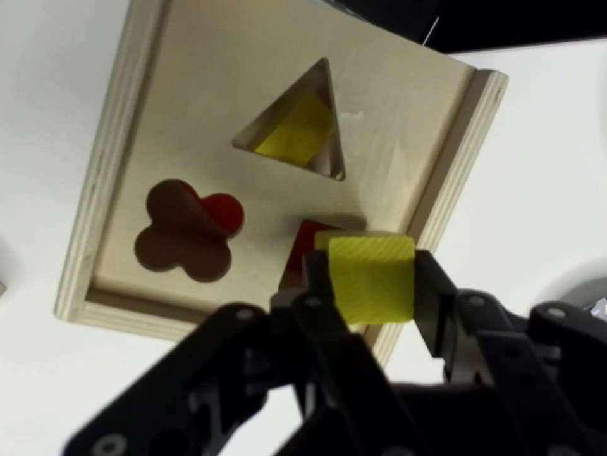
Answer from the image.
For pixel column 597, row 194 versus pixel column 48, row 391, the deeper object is pixel column 597, row 194.
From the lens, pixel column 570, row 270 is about 40.8cm away.
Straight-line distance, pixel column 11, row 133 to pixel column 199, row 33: 18.1cm.
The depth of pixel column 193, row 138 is 17.2cm.
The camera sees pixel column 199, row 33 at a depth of 16.1cm.
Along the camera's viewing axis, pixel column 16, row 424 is 33.2cm out.
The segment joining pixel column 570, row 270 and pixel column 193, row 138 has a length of 36.5cm.
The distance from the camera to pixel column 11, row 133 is 27.4cm.
